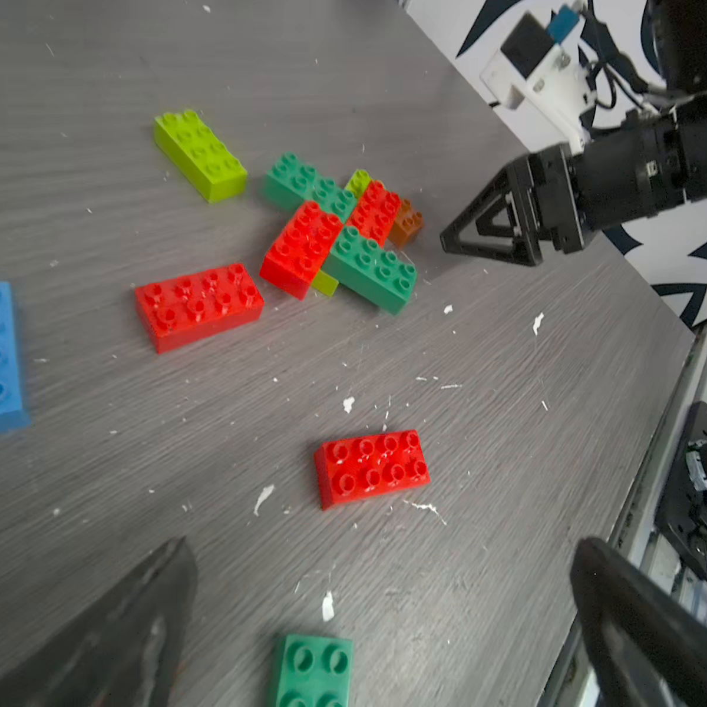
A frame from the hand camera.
How far is the lime brick @ (187, 141) laterally from where the fingertips are? Reply in plain English.
Something like 5 inches left.
For the hand to aim right at the lime brick @ (187, 141), up or down according to its camera? Reply in plain English.
Up.
